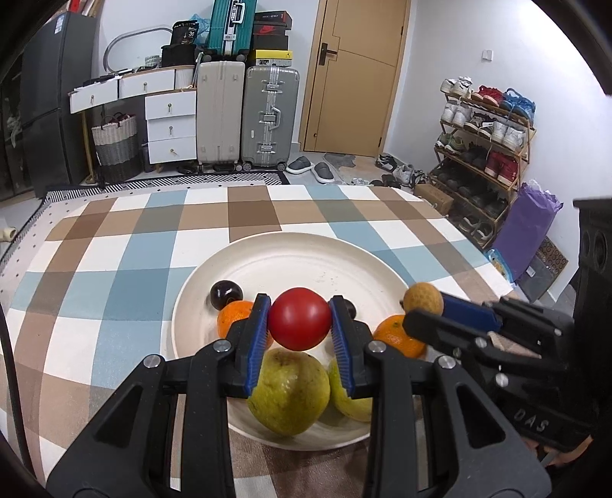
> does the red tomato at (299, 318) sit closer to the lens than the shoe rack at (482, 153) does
yes
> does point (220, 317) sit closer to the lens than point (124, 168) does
yes
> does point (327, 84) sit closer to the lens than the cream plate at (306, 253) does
no
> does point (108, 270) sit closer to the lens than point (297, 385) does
no
